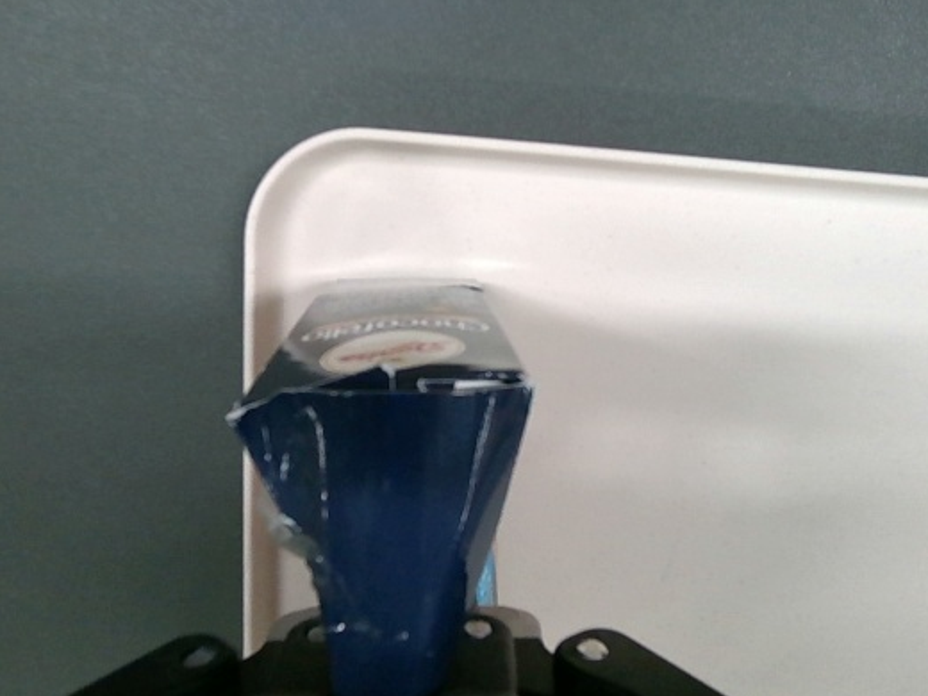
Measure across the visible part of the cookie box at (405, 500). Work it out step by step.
Actual size ≈ 3.7 cm
Edge pixels: (286, 547), (516, 457)
Size in pixels = sqrt((516 - 286)^2 + (547 - 457)^2) = 247 px
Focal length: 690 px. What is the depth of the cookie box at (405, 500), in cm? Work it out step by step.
Distance = focal length * actual size / size in pixels = 690 * 3.7 / 247 = 10.3 cm
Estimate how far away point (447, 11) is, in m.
0.19
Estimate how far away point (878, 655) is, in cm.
23.6
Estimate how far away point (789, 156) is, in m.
0.20
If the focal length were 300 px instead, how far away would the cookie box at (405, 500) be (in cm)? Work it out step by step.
Distance = focal length * actual size / size in pixels = 300 * 3.7 / 247 = 4.5 cm
